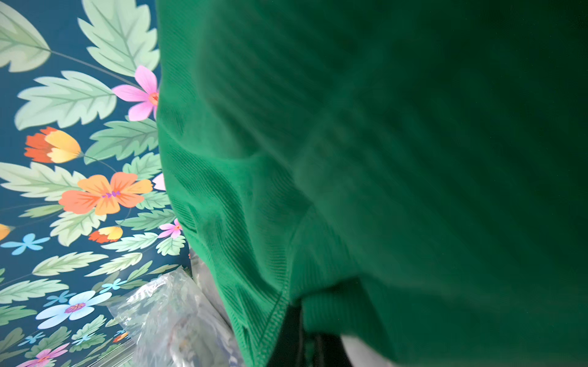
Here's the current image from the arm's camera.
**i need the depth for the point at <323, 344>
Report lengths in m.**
0.06 m

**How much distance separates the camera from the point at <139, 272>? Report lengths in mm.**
404 mm

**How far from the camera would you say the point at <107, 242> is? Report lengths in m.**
0.31 m

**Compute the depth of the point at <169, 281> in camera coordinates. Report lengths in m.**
0.40 m

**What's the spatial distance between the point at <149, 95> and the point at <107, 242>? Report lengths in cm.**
24 cm

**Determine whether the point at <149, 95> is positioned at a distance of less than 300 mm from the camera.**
Yes

